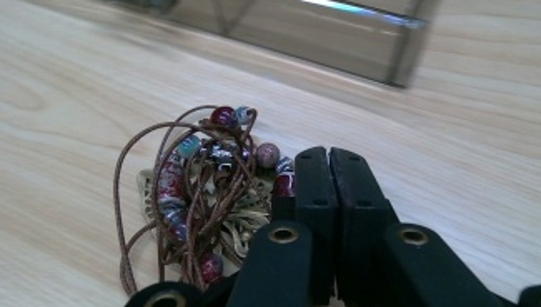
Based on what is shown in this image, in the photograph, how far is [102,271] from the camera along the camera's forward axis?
0.108 m

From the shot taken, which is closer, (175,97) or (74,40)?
(175,97)

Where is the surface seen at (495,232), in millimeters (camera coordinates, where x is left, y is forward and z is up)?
(-68, 103, -24)

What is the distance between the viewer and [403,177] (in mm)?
115

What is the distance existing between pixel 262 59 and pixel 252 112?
0.029 m

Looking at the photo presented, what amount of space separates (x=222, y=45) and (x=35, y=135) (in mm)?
78

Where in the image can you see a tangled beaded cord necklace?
(198, 191)

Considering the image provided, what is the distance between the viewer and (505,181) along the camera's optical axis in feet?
0.364

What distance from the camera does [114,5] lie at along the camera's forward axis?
175 millimetres

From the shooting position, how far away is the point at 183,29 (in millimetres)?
163

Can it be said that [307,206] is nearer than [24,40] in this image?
Yes

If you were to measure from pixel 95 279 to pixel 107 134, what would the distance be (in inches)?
2.06

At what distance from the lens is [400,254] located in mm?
63

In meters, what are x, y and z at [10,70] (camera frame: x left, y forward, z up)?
(0.106, 0.157, 0.034)

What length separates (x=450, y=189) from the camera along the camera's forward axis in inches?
4.38

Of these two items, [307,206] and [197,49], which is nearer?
[307,206]

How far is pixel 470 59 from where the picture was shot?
14.0 centimetres
